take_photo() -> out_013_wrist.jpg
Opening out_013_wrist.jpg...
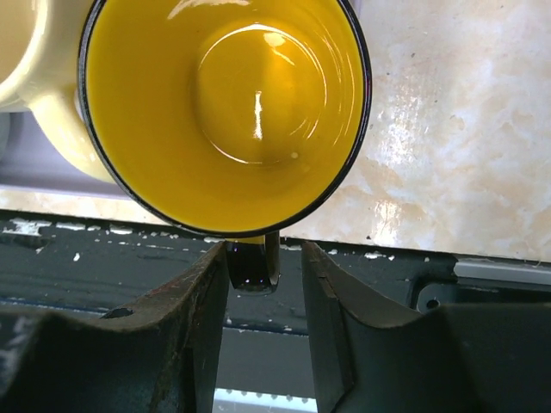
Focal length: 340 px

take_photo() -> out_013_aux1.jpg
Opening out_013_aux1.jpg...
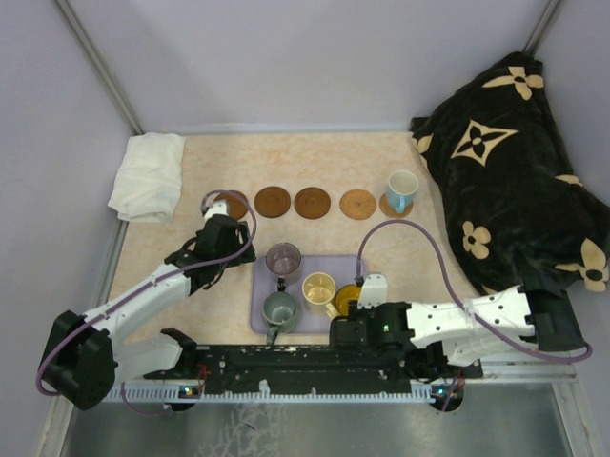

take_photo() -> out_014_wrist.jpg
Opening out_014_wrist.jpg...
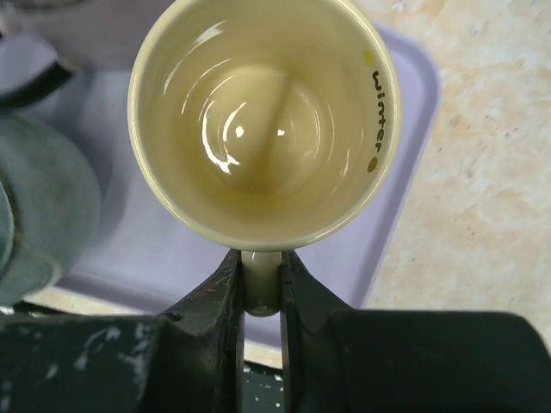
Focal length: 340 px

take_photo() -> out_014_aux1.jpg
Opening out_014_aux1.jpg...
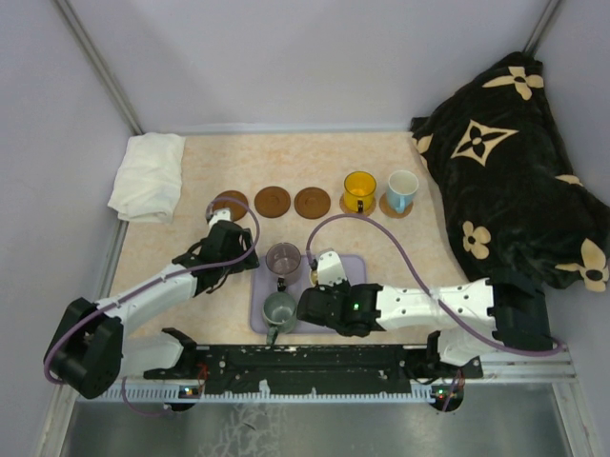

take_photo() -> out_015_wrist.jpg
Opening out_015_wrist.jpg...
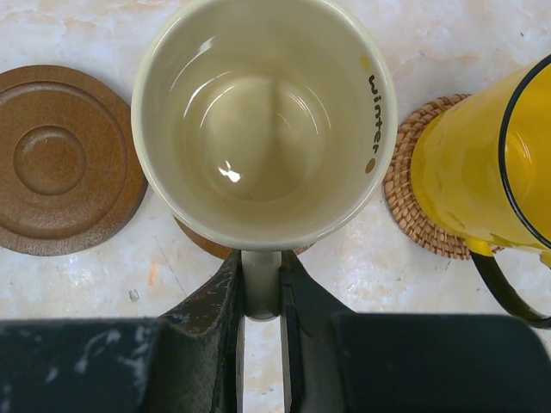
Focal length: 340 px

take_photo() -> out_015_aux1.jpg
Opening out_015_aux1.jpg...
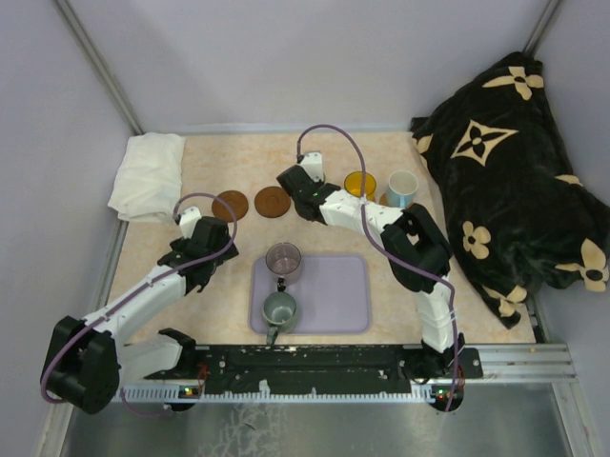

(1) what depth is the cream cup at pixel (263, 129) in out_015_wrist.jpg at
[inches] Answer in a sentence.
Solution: The z-distance from the camera to the cream cup at pixel (263, 129) in out_015_wrist.jpg is 5.4 inches.
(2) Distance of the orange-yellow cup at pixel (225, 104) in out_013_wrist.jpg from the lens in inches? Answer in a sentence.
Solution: The distance from the camera to the orange-yellow cup at pixel (225, 104) in out_013_wrist.jpg is 6.7 inches.
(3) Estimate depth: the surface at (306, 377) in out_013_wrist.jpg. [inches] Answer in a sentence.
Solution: Looking through the camera, the surface at (306, 377) in out_013_wrist.jpg is about 9.1 inches away.
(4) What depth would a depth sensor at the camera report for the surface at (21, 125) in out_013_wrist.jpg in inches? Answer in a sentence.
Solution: In camera coordinates, the surface at (21, 125) in out_013_wrist.jpg has a depth of 7.7 inches.
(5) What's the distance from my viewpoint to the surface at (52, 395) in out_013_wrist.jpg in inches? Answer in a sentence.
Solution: Judging by eye, the surface at (52, 395) in out_013_wrist.jpg is 1.3 inches from the camera.
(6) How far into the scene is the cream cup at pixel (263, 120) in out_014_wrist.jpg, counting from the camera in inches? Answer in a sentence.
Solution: Measured from the camera, the cream cup at pixel (263, 120) in out_014_wrist.jpg is 5.5 inches away.
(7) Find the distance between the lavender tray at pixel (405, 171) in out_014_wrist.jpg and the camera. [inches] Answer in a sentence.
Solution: The range from the camera to the lavender tray at pixel (405, 171) in out_014_wrist.jpg is 9.2 inches.
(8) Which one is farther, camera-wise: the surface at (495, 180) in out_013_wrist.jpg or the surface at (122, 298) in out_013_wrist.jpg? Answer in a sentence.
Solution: Out of the surface at (495, 180) in out_013_wrist.jpg and the surface at (122, 298) in out_013_wrist.jpg, the one further from the camera is the surface at (122, 298) in out_013_wrist.jpg.
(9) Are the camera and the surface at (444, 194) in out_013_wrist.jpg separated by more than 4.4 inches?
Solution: Yep
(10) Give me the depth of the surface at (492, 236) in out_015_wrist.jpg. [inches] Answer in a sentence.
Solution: The surface at (492, 236) in out_015_wrist.jpg appears at a camera distance of 6.2 inches.
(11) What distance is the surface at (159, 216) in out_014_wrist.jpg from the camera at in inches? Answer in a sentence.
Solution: The camera is separated from the surface at (159, 216) in out_014_wrist.jpg by 8.5 inches.
